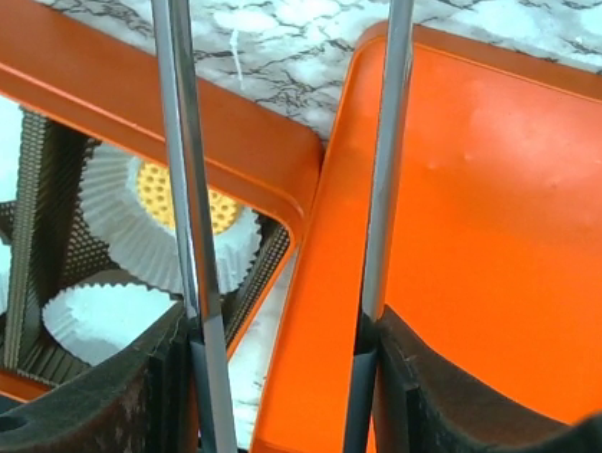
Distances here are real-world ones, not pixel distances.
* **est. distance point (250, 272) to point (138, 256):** 0.056 meters
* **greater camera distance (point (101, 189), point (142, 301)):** point (142, 301)
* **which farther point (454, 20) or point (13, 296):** point (13, 296)
